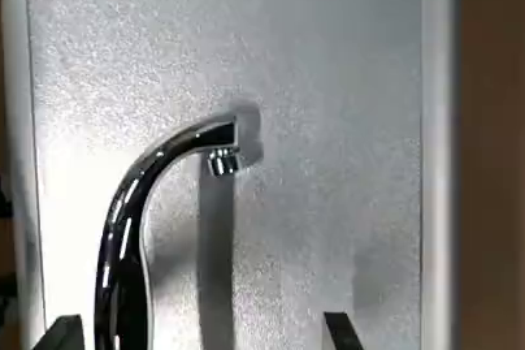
**Question:** In which lateral direction, left or right, does the chrome handle at (126, 276) sit relative to the gripper?
**Answer:** left

**Question:** Using the camera on the wrist, should the hand be nudged up or down to point right at the chrome handle at (126, 276)?
**Answer:** up

